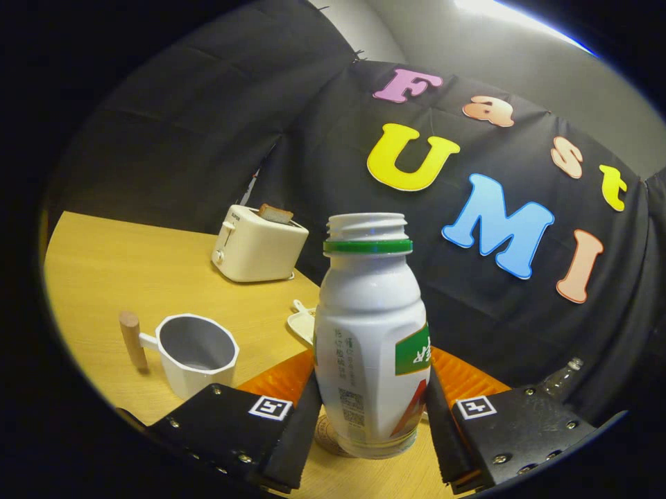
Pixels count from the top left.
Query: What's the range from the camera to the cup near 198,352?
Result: 19.3 cm
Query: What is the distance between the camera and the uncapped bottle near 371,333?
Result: 8.0 cm
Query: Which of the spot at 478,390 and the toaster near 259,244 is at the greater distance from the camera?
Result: the toaster near 259,244
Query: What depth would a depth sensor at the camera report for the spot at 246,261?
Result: 49.6 cm
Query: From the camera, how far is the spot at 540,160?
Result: 48.8 cm
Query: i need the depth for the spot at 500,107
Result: 55.0 cm
